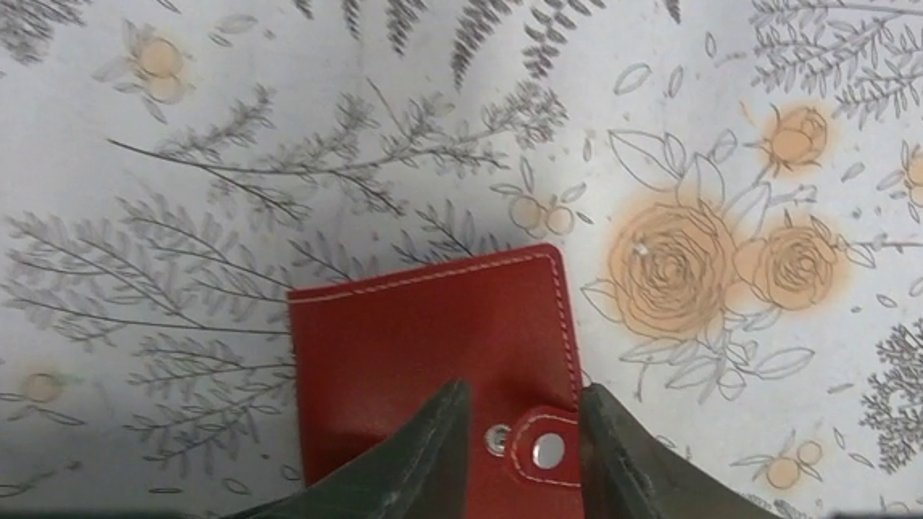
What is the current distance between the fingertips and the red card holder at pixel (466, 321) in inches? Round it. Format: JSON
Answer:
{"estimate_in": 2}
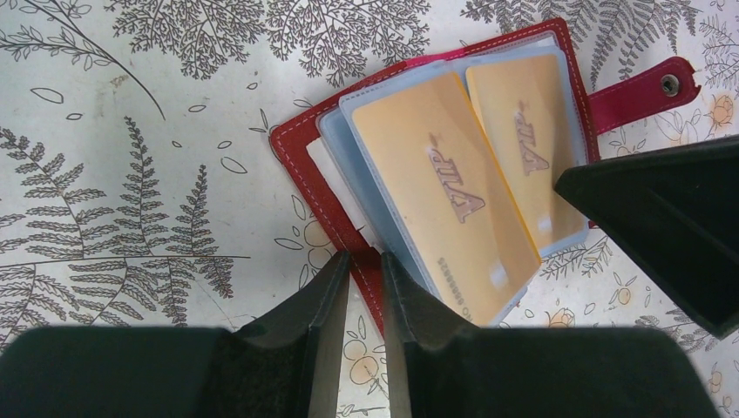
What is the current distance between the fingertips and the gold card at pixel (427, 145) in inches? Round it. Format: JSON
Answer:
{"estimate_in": 2}
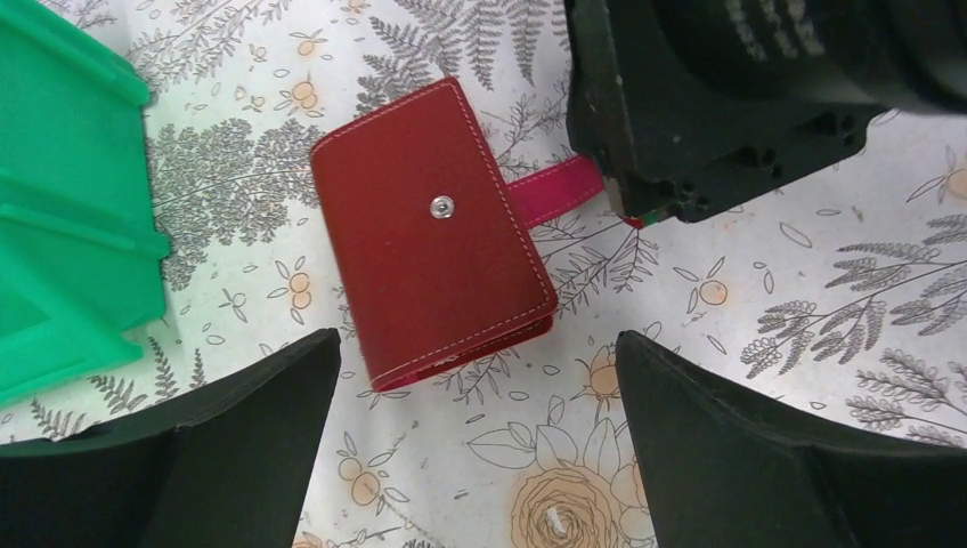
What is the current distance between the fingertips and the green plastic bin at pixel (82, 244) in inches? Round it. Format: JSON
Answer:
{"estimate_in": 7}
